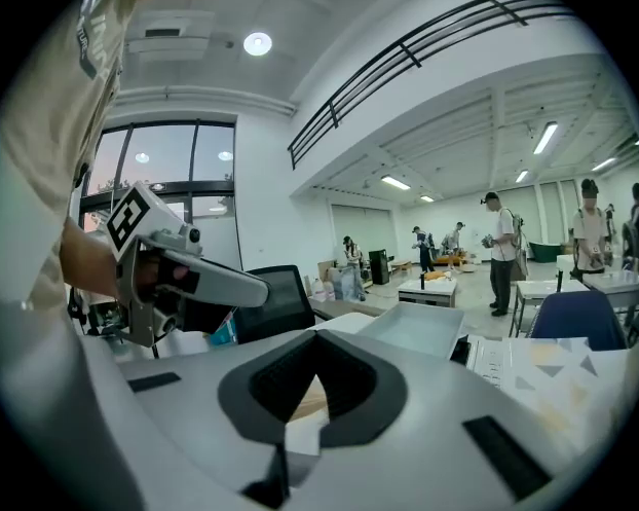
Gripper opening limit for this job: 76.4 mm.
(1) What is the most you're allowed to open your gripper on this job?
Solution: 76.4 mm
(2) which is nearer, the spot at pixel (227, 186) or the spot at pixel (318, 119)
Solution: The spot at pixel (318, 119).
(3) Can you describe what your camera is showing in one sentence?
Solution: A wide-angle view past a gripper's jaws shows a bright white room where someone nearby holds a gripper device with a black-and-white marker, while other people stand among tables further back.
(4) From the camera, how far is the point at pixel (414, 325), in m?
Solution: 0.28 meters.
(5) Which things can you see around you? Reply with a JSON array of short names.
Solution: ["person holding a gripper device", "black mesh chair", "dark blue chair", "tables", "translucent tray", "large window", "ceiling lights", "black railing", "people in the background"]
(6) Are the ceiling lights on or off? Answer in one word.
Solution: On
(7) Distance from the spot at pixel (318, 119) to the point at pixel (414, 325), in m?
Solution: 3.46 meters.
